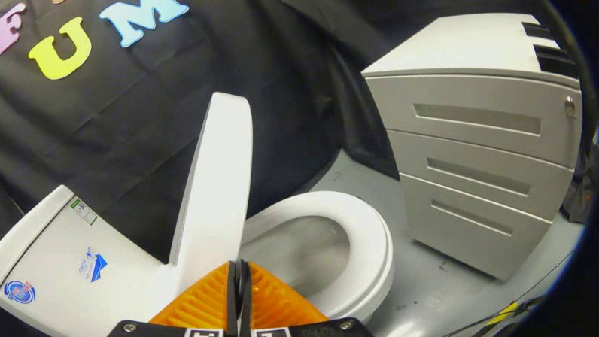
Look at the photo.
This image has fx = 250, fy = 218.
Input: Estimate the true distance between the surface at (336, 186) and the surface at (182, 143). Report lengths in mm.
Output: About 691mm apart.
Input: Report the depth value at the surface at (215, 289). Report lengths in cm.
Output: Estimated at 10.2cm.
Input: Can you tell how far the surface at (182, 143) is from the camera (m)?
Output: About 0.922m.
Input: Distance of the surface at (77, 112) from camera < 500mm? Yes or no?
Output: no
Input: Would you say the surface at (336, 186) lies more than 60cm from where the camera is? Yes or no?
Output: yes
